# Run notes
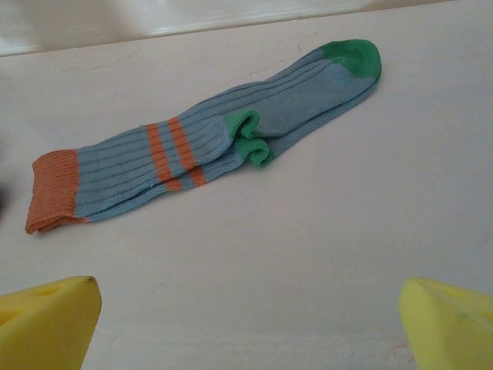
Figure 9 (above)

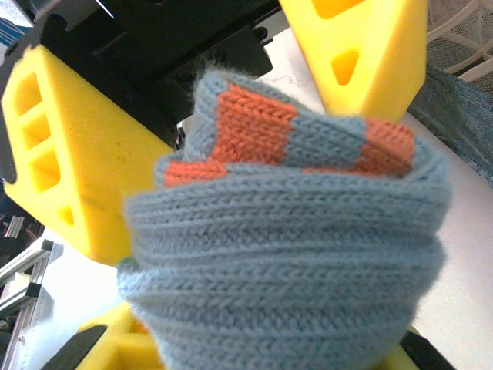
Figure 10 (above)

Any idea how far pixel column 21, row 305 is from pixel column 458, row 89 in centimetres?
87.8 centimetres.
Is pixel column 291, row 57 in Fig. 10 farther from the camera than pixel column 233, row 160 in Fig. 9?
Yep.
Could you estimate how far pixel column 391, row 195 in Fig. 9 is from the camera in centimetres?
19.7 centimetres.
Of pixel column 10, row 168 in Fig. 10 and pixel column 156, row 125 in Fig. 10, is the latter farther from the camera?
Yep.
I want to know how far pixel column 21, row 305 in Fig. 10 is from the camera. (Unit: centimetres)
68.2 centimetres.
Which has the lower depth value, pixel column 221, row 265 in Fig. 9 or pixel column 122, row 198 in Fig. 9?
Pixel column 221, row 265 in Fig. 9.
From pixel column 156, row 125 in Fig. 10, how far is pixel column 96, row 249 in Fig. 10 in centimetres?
7.1 centimetres.
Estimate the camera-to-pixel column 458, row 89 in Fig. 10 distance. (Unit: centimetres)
19.3 centimetres.
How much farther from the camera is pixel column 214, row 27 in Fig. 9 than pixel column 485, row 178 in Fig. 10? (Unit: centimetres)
16.3 centimetres.
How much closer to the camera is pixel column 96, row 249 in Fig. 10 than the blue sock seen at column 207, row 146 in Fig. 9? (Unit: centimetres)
16.4 centimetres.
